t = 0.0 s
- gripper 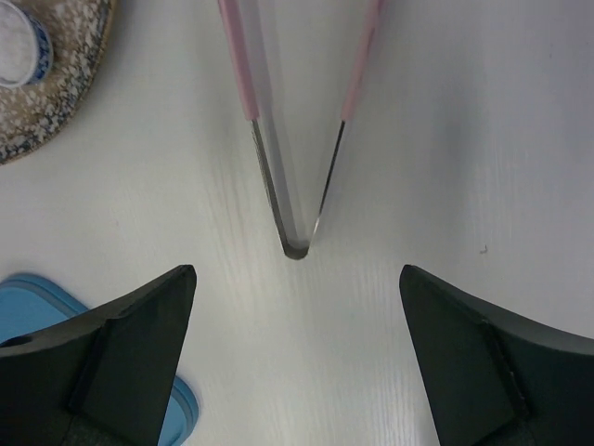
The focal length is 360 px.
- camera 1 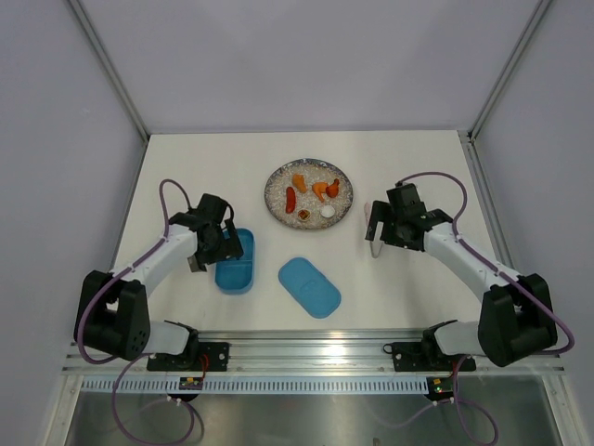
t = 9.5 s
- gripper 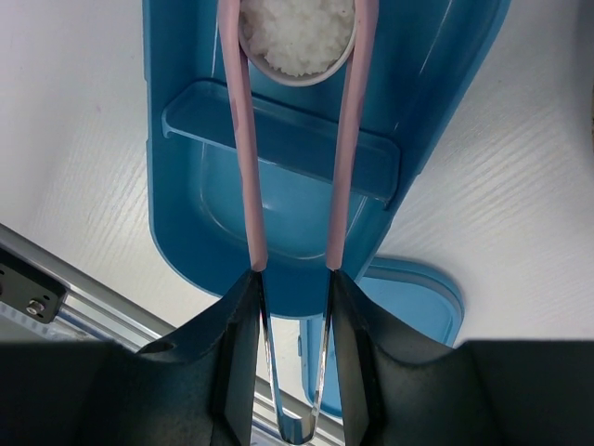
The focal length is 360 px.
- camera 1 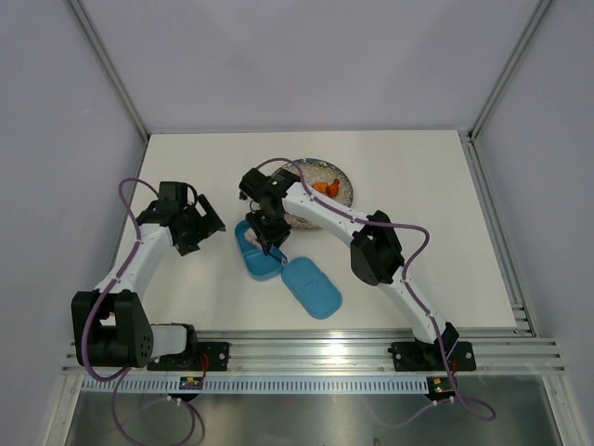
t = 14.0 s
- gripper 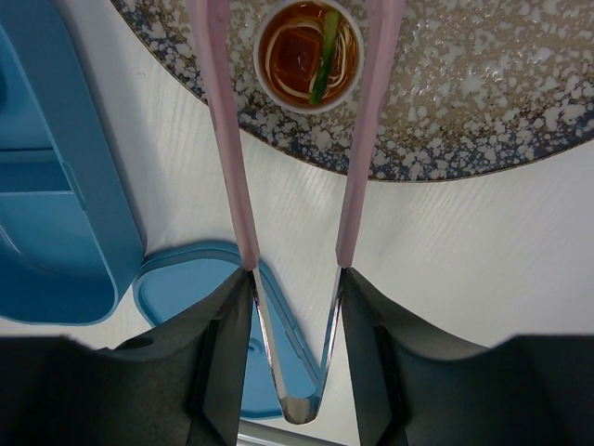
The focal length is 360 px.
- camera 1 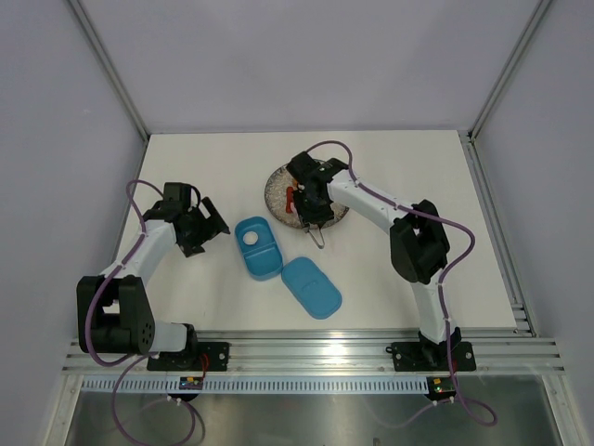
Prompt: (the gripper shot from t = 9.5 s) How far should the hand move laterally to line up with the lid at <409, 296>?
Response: 0.065 m to the right

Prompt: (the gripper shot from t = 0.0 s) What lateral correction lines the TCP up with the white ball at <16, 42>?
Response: 0.142 m to the left

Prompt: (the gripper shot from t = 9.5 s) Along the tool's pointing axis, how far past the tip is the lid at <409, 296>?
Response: 0.024 m

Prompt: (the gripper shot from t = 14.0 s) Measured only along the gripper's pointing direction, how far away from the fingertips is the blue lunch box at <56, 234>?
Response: 0.065 m

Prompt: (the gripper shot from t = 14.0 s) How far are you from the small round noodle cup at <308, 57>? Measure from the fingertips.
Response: 0.086 m

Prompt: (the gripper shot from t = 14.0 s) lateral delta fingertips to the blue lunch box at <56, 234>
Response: 0.154 m to the left

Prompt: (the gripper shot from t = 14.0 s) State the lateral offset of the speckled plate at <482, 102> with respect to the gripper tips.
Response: 0.085 m to the right

